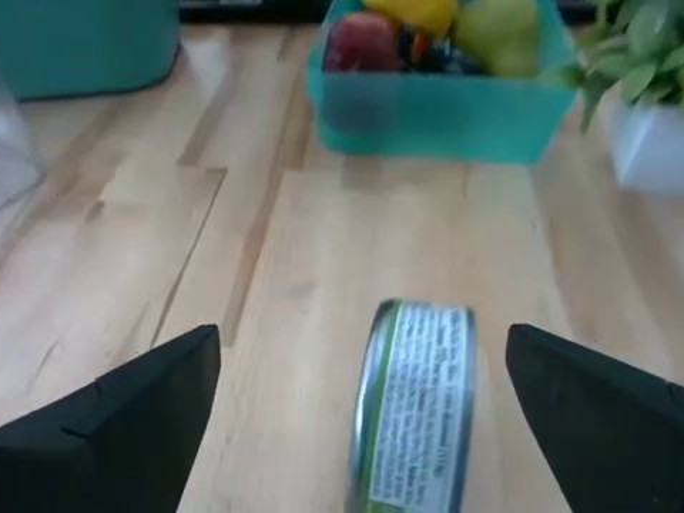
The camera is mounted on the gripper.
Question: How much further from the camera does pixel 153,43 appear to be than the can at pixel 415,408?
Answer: ~28.1 centimetres.

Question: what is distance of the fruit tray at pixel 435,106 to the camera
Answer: ~31.9 centimetres.

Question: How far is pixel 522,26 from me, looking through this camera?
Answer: ~37.8 centimetres.

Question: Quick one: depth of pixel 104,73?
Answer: ~41.1 centimetres.

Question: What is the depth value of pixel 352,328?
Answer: ~24.9 centimetres.

